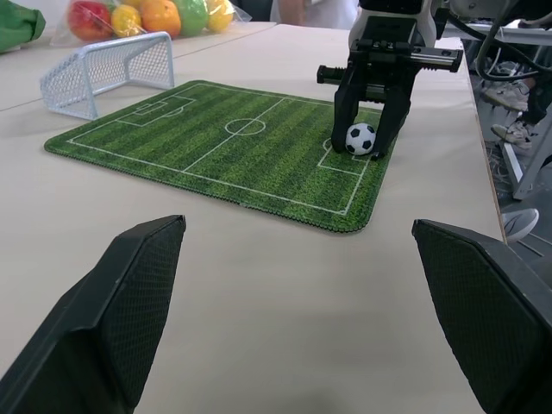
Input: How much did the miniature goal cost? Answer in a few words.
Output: Can't tell from the photo.
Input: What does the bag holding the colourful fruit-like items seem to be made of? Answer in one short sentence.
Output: It seems to be made of clear plastic.
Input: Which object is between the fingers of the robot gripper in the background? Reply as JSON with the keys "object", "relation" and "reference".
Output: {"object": "small black and white ball", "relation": "between", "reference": "fingers of the background robot gripper"}
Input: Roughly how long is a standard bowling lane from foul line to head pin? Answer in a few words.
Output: About 18 metres (60 feet).
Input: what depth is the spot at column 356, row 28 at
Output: 10.3 inches
